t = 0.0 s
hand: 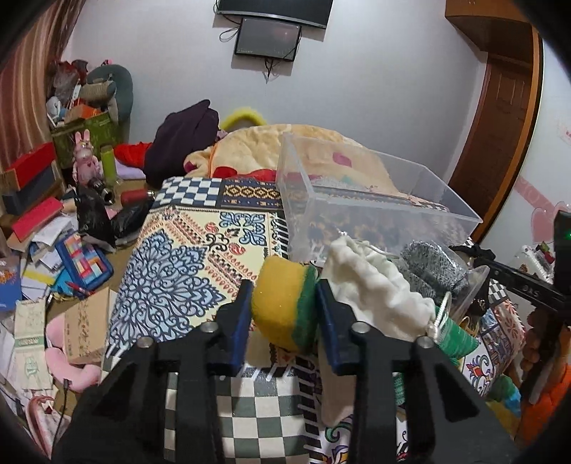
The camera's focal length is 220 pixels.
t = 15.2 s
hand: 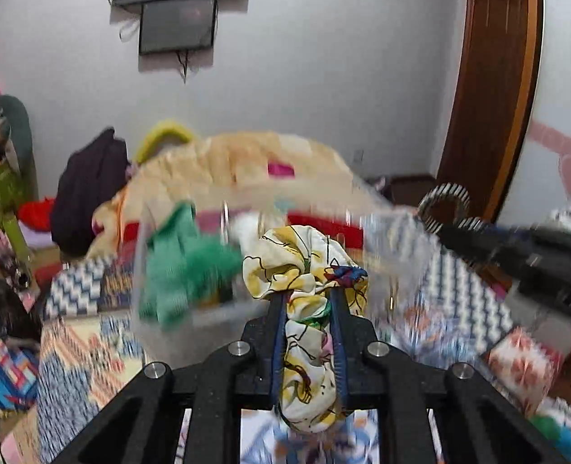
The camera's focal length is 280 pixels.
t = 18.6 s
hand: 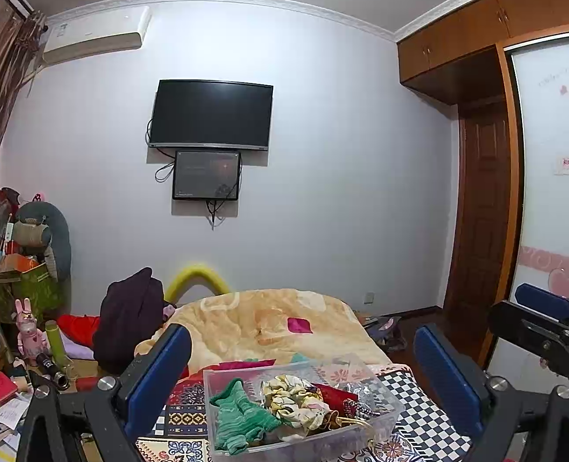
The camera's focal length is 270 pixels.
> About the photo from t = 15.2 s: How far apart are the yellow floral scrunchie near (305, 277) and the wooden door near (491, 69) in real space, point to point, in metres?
2.32
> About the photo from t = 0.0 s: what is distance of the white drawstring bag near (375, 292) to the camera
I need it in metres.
0.11
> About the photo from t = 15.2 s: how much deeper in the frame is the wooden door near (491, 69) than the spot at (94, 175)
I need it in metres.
0.70
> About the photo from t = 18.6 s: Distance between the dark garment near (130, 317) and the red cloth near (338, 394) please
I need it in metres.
0.78
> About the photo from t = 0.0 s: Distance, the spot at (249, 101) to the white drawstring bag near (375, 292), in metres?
1.58
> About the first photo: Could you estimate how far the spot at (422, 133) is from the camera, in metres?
1.61
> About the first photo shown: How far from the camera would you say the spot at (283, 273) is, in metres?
0.11
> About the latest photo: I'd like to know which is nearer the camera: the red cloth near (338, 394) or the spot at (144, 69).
red cloth near (338, 394)
